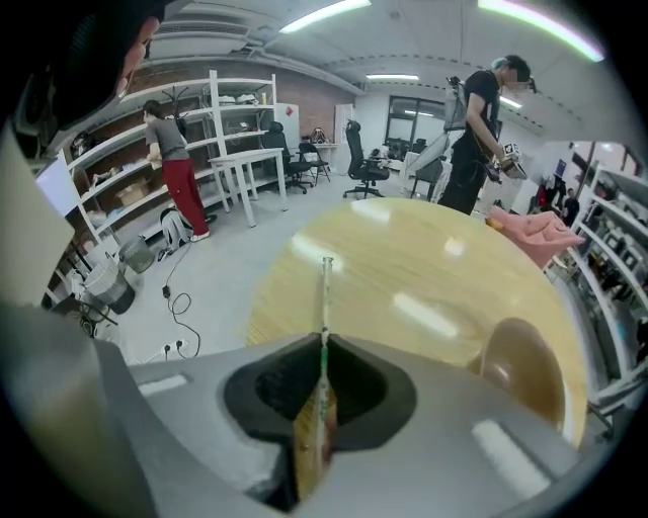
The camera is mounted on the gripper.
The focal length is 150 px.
Query: Based on this photo, what's the distance between the surface at (343, 202) and the surface at (288, 233)? [m] A rough figure will do.
Result: 1.0 m
Query: Can you tell me which is farther away, the surface at (343, 202) or the surface at (243, 247)?
Result: the surface at (343, 202)
Query: Could you estimate how far the surface at (236, 135) is from the camera? [m] A rough figure will do.
Result: 1.6 m
Query: what's the gap in depth from the surface at (220, 263) to the surface at (288, 120)
[m] A rough figure will do.
Result: 0.9 m
Query: Which is closest to the camera between the surface at (288, 233) and the surface at (296, 198)?
Result: the surface at (288, 233)
Query: How far does the surface at (243, 247) sit from the surface at (296, 198)? [m] A rough figure will do.
Result: 1.2 m
Query: dist the surface at (220, 263) to the surface at (236, 135)? [m] A rough figure will do.
Result: 1.9 m
